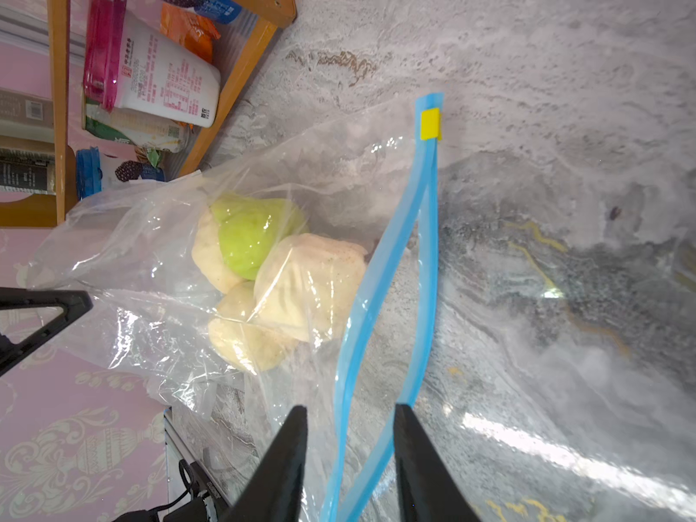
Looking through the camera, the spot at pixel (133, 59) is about 27.4 cm away.
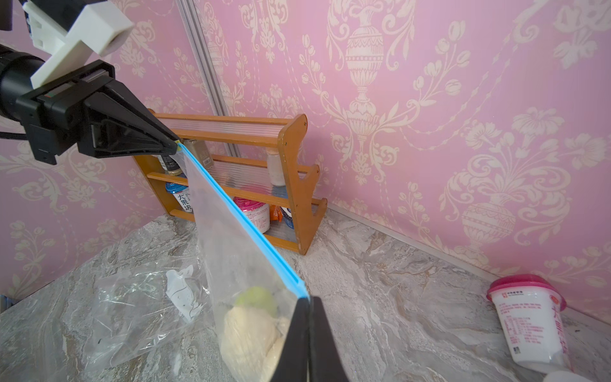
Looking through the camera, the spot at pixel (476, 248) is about 47.1 cm away.
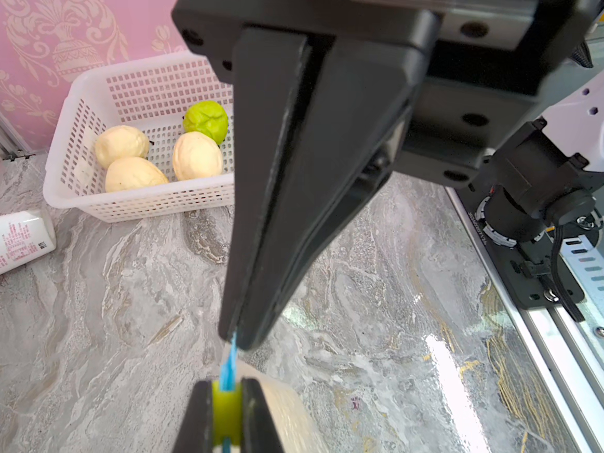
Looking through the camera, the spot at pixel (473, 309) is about 46.5 cm away.
